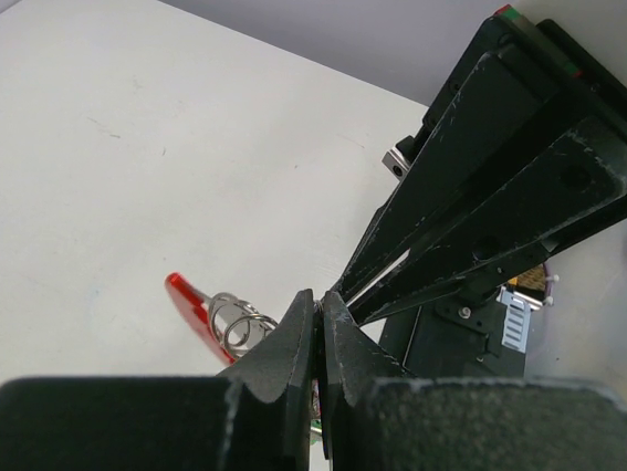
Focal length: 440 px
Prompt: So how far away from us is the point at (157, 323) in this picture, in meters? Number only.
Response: 0.454

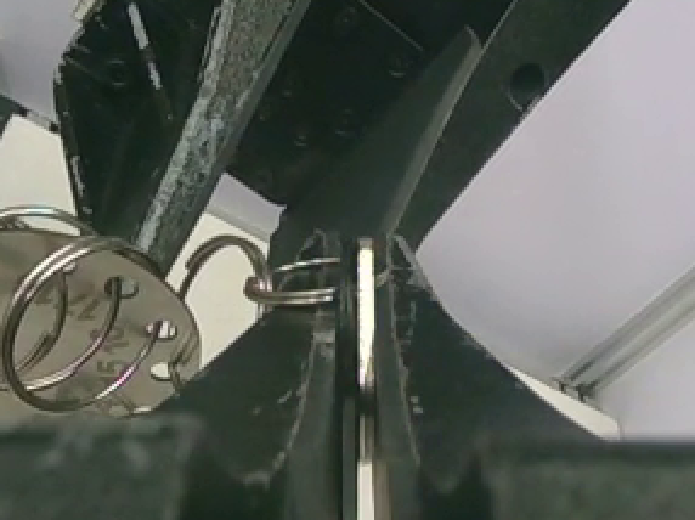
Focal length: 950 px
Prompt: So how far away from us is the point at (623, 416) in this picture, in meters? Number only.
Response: 1.057

